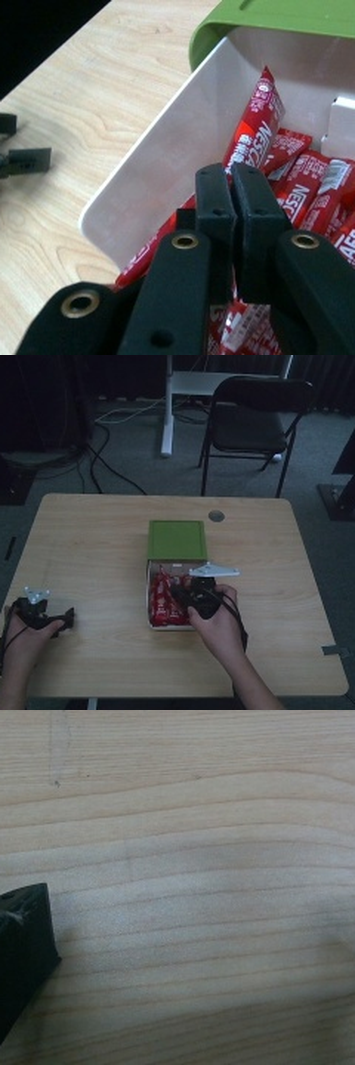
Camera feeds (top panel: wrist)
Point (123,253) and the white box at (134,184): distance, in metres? 0.036 metres
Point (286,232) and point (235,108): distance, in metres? 0.128 metres
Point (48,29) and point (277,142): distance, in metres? 0.780 metres
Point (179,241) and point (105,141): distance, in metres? 0.269 metres
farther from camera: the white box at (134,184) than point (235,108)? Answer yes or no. No
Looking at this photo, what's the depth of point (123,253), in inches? 6.2 inches
